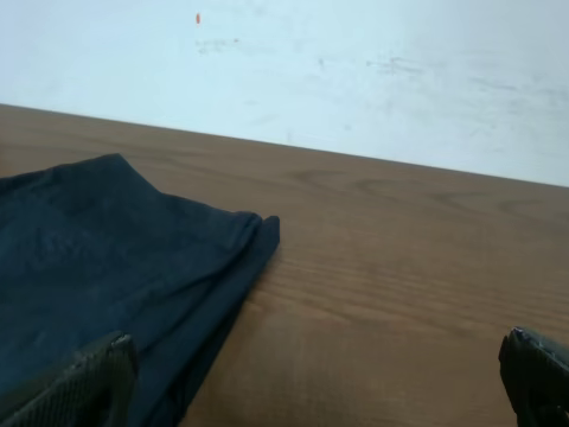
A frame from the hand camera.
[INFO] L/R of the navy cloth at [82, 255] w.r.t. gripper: Left
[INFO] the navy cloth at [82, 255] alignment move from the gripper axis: 7 inches left, 3 inches down
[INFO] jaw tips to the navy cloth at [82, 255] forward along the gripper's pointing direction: 7 inches
